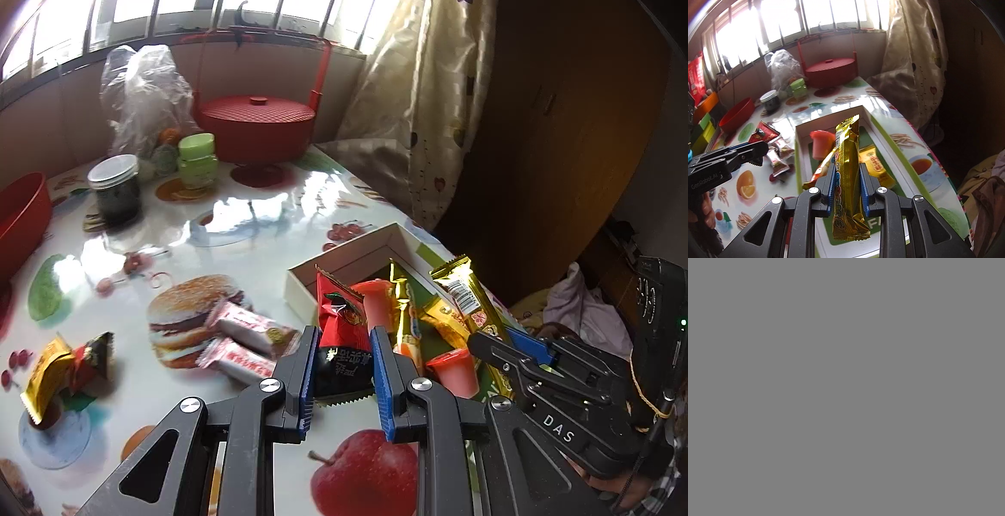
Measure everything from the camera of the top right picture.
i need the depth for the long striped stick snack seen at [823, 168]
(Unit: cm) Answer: 17 cm.
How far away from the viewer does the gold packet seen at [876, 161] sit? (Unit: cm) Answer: 17 cm.
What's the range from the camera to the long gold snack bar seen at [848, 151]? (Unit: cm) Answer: 12 cm.
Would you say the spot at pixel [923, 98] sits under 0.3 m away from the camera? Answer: Nope.
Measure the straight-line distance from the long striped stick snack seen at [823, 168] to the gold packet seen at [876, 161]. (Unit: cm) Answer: 8 cm.
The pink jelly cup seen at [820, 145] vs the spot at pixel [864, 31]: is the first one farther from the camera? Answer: Nope.
